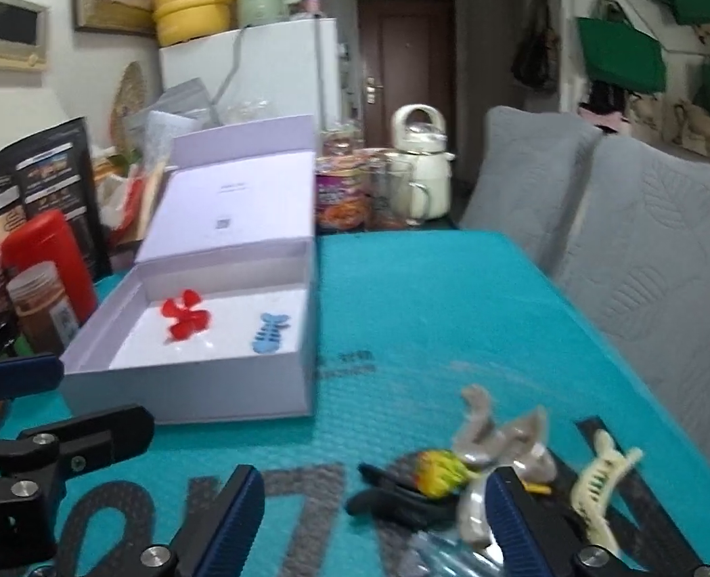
Distance from the open lilac cardboard box @ column 195, row 394 to point column 186, row 188, in inches? Return JSON. Answer: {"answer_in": 15.0}
Going by depth from the camera, is the open lilac cardboard box @ column 195, row 394 the nearer one relative to point column 297, row 61? Return JSON. Answer: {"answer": true}
How far is point column 468, row 560 from me, looking through this camera, in inches? Return JSON. Answer: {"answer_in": 7.0}
ok so point column 116, row 55 and point column 564, row 353, which one is further away from the camera in this shot
Return JSON. Answer: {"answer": "point column 116, row 55"}
Please report the distance between the lens and point column 268, row 208. Give it in inches. Return JSON. Answer: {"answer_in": 20.1}
